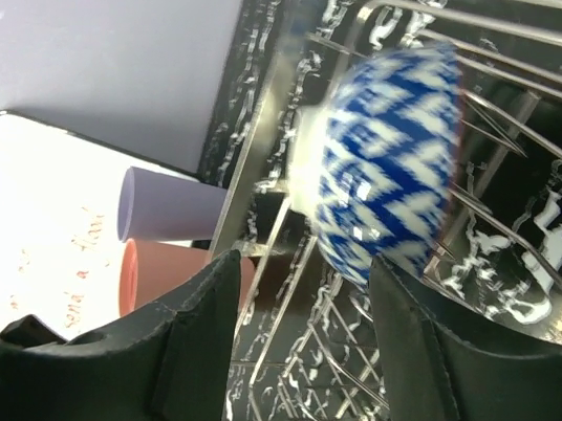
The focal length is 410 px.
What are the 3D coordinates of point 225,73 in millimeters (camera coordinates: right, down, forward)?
(-79, -199, 599)

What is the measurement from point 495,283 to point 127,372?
20.3 centimetres

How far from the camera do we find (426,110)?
115 mm

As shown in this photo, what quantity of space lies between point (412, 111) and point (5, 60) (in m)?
0.581

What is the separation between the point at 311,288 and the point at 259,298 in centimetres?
9.8

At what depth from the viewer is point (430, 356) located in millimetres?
73

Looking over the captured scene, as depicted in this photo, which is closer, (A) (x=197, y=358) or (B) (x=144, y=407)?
(B) (x=144, y=407)

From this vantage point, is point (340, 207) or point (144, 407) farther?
point (340, 207)

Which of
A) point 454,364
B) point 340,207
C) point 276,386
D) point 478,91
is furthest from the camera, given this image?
point 276,386

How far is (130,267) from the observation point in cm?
44.1

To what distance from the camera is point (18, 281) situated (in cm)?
63.3

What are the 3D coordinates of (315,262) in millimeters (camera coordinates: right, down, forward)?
(30, 45, 357)

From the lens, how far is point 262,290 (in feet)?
1.431

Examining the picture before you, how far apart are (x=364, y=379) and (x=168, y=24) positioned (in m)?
0.518

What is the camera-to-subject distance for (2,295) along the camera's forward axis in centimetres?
64.4

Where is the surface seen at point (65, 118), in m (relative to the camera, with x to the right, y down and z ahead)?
(-0.297, -0.127, 0.580)

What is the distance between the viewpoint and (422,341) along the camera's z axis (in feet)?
0.255

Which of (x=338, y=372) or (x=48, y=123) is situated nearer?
(x=338, y=372)

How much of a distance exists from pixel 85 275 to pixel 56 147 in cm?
19.2

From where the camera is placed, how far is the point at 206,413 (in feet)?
0.334

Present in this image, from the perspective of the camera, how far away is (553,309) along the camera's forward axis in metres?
0.184

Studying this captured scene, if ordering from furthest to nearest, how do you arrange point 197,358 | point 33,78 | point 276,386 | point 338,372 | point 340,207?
point 33,78 → point 276,386 → point 338,372 → point 340,207 → point 197,358

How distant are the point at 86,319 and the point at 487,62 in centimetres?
64.6
